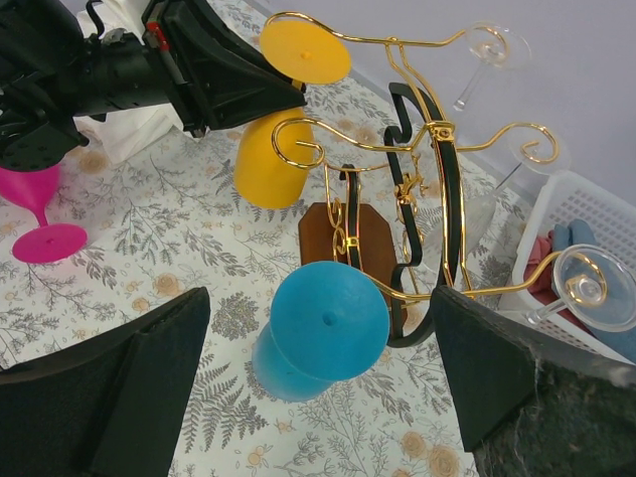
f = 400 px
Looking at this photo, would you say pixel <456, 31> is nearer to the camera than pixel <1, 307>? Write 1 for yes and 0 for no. 0
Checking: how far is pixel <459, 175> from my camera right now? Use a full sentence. Along the camera's viewing axis, pixel <459, 175> is 29.2 centimetres out.
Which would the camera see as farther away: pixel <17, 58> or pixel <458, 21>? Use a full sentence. Comparing how far pixel <17, 58> and pixel <458, 21> are from the camera, the farther is pixel <458, 21>.
